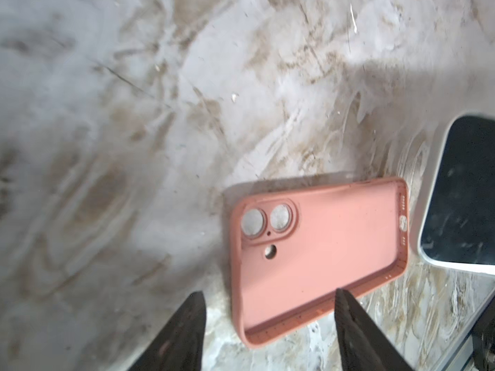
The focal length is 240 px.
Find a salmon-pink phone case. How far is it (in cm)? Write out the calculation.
Location: (340, 245)
Edge pixels: (311, 187), (327, 313)
Span in the image = √((327 − 311)² + (313 − 187)²) = 127 px
Actual span ≈ 7.7 cm
Depth = focal length × actual span / span in the image = 240 × 7.7 / 127 = 14.6 cm
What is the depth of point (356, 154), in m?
0.171
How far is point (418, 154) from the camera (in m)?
0.215
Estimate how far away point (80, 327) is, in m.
0.092
